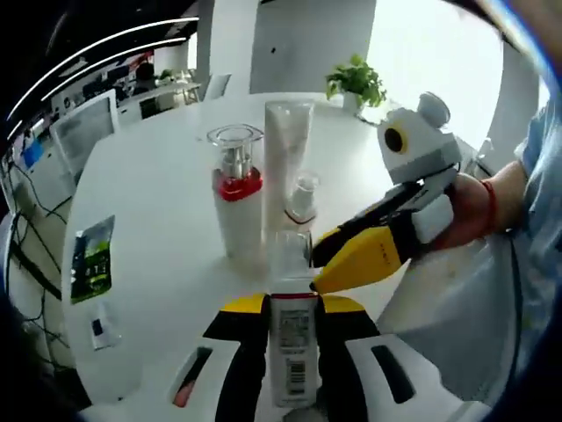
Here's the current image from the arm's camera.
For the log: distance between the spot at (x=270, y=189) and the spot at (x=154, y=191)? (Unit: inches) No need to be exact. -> About 11 in, straight-line.
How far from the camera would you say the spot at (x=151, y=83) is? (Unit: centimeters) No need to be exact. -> Somewhere near 222 cm.
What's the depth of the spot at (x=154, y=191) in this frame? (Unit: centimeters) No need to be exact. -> Maybe 31 cm.
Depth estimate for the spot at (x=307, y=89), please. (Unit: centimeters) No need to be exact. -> I'd say 257 cm.
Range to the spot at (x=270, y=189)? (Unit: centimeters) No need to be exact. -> Estimated at 19 cm.
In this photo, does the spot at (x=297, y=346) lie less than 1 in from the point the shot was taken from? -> no
